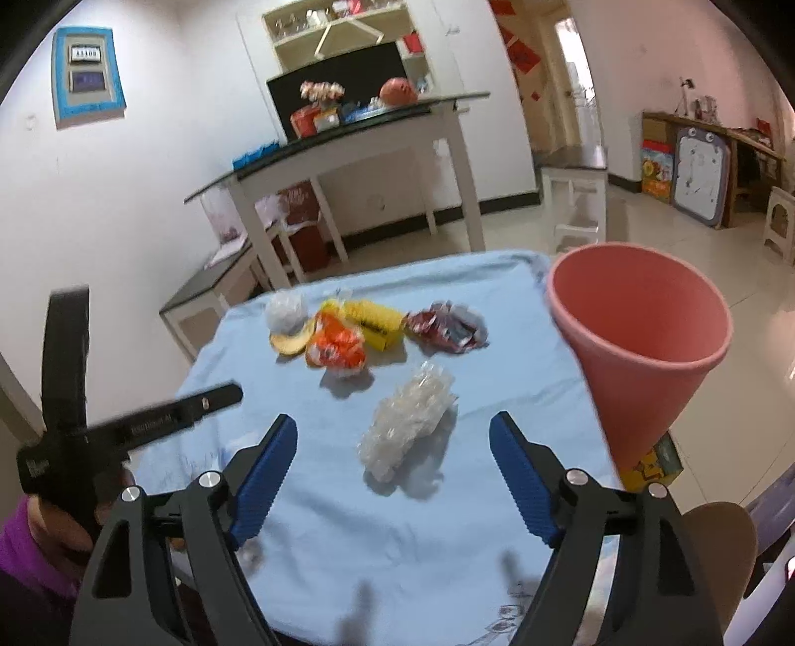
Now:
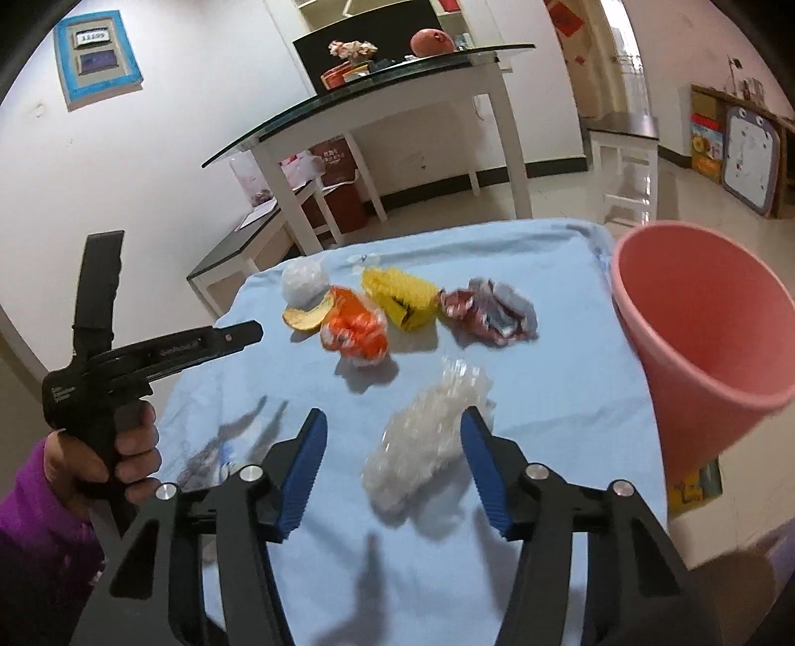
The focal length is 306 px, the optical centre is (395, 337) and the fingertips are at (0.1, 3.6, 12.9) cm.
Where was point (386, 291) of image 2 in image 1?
[358, 318]
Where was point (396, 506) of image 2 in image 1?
[387, 475]
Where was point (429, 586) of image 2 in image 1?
[422, 537]
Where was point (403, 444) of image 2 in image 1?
[389, 419]
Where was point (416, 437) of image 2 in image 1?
[400, 412]
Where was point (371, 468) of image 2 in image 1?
[366, 442]
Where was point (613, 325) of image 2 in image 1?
[551, 330]
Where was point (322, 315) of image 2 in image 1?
[306, 339]
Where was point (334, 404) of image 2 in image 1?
[322, 409]
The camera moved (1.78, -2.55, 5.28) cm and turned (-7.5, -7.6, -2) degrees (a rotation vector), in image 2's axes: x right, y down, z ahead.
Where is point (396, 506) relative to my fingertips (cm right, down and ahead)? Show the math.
In image 1: (387, 475)
Lens distortion: too large to triangulate
Depth ≈ 14.8 cm
Right of the camera ≈ 0.0 cm
Down from the camera ≈ 9.2 cm
From the fingertips = (right, down, depth) - fingertips = (0.0, 9.2, 14.8) - (0.1, 3.6, 12.9) = (-0.1, 5.6, 1.9) cm
Is that point where the fingertips would close? no
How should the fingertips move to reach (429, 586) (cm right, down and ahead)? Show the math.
In image 1: (422, 537)
Lens distortion: too large to triangulate
Depth ≈ 11.9 cm
Right of the camera ≈ 1.7 cm
Down from the camera ≈ 13.0 cm
From the fingertips = (right, down, depth) - fingertips = (1.7, 13.0, 11.9) - (0.1, 3.6, 12.9) = (1.6, 9.4, -1.0) cm
Is that point where the fingertips would close? no
